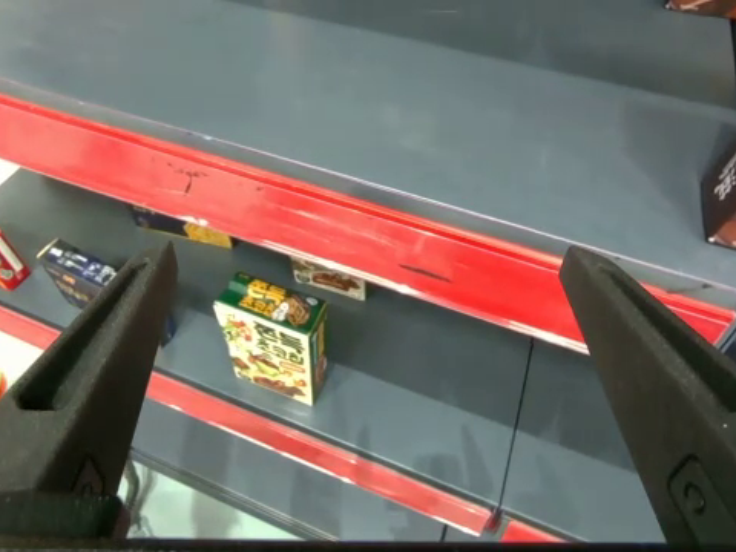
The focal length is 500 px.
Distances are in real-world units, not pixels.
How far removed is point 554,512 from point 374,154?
0.49m

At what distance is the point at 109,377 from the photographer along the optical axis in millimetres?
85

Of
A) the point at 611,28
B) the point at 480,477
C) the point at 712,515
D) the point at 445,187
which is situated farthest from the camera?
the point at 480,477

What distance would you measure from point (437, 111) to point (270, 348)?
340mm

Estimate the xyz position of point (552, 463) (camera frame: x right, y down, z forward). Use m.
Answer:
(0.215, 0.218, 0.614)

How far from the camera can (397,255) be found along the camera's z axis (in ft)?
0.87

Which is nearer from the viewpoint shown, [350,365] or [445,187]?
[445,187]

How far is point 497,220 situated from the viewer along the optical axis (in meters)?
0.26

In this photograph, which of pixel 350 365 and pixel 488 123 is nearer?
pixel 488 123

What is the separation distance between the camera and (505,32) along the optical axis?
361 mm

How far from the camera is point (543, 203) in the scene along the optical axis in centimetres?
26.5

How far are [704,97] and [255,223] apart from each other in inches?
11.18

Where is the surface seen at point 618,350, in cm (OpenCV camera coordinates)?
(5.0, 1.5, 10.6)

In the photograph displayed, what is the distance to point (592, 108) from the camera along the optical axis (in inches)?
12.45

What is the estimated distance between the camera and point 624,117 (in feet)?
1.03

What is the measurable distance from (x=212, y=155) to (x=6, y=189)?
0.73 m

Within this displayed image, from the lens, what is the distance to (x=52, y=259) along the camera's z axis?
612mm

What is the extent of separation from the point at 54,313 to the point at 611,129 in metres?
0.70

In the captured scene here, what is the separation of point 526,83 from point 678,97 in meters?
0.09

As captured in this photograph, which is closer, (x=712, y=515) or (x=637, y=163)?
(x=712, y=515)

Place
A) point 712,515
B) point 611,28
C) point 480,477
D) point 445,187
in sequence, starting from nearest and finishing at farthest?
point 712,515 < point 445,187 < point 611,28 < point 480,477

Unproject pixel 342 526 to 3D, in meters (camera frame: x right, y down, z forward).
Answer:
(-0.043, 0.440, 0.909)

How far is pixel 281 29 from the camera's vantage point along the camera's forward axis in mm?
346
